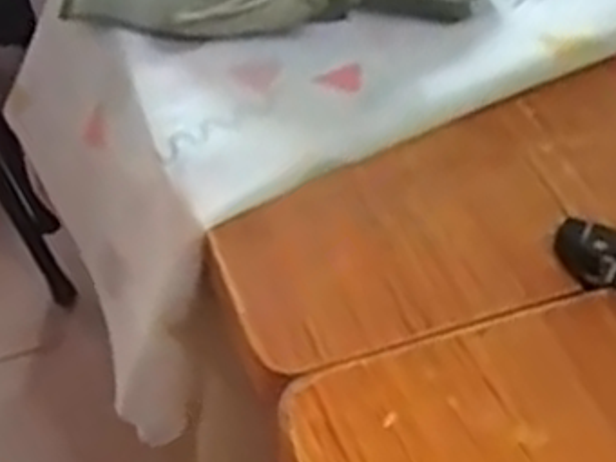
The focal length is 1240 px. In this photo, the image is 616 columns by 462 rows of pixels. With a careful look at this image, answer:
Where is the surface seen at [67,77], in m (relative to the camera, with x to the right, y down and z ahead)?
(-0.131, -0.084, 0.679)

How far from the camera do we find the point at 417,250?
0.552 meters

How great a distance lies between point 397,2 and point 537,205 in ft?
0.453

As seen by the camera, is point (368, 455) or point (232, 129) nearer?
point (368, 455)

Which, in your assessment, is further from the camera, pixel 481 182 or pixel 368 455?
pixel 481 182

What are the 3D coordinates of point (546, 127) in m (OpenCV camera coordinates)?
(0.117, -0.050, 0.604)

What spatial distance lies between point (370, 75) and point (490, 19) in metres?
0.080

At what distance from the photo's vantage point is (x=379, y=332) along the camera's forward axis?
52.2 cm

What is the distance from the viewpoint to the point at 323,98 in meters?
0.608

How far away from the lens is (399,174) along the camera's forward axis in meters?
0.585

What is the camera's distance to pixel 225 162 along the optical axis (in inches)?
23.09

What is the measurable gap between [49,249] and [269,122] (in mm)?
656

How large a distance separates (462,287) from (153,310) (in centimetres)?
15.0

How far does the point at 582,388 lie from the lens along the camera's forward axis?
50.1 cm

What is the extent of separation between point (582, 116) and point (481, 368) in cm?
16.6

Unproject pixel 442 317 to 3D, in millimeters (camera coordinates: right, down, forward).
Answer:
(57, 37, 529)

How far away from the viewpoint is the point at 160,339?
60.2cm

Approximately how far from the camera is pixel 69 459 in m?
1.160

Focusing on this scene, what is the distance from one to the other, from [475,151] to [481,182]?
1.9cm

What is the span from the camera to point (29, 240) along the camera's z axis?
3.989 ft
